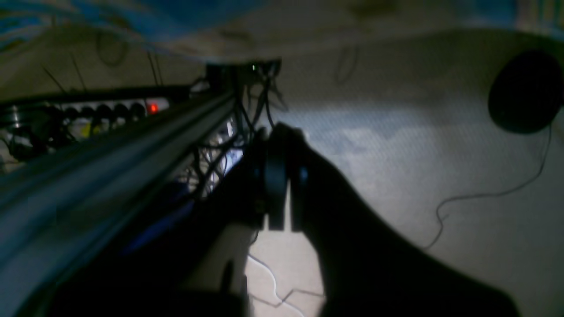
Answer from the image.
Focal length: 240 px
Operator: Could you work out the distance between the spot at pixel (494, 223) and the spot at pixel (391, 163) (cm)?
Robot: 40 cm
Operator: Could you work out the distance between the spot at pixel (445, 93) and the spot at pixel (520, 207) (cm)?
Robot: 45 cm
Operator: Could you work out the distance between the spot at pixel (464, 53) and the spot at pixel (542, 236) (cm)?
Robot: 66 cm
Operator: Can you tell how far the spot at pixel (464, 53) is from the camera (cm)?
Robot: 55 cm
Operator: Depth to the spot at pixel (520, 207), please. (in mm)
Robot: 711 mm
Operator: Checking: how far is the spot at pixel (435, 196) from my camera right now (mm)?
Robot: 702 mm
